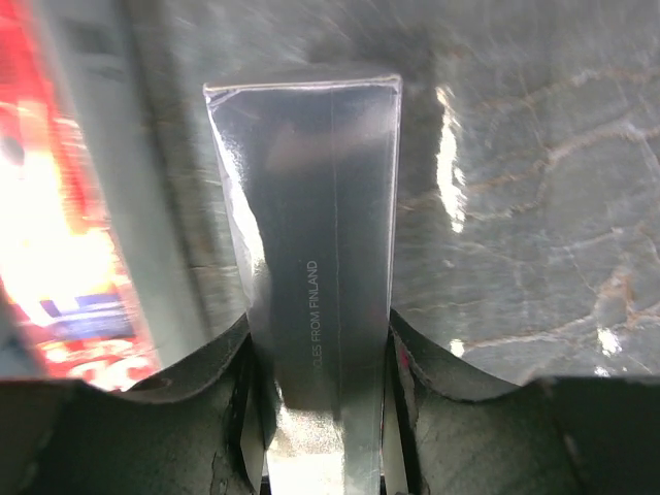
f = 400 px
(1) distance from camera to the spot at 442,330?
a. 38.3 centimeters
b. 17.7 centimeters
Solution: b.
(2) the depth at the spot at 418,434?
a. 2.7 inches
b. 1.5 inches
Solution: a.
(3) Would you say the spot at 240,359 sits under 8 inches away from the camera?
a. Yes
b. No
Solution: a.
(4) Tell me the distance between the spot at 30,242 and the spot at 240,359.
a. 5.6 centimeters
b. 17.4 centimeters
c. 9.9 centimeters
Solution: c.
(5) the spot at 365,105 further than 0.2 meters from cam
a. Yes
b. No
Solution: b.
